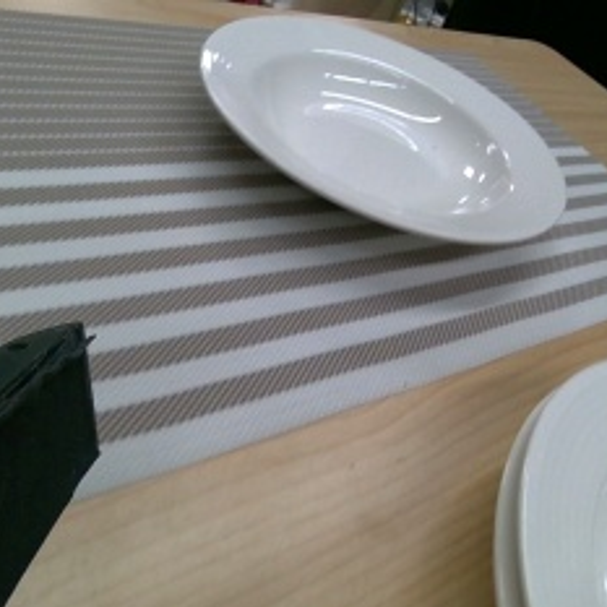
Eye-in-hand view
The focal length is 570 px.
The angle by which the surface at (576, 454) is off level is 7°.
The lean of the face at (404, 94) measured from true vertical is 49°.
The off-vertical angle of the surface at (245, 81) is 62°.
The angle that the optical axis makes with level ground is 44°.
